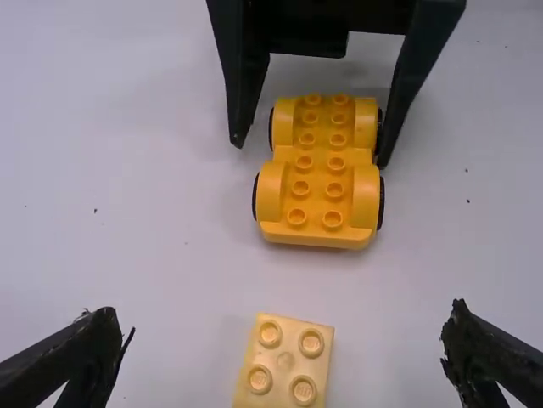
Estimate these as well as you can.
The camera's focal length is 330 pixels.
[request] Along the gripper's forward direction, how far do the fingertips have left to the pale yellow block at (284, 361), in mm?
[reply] approx. 15 millimetres
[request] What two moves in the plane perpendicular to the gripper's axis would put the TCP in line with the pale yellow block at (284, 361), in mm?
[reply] 2 millimetres right, 33 millimetres down
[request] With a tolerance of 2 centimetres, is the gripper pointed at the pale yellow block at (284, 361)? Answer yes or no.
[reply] no
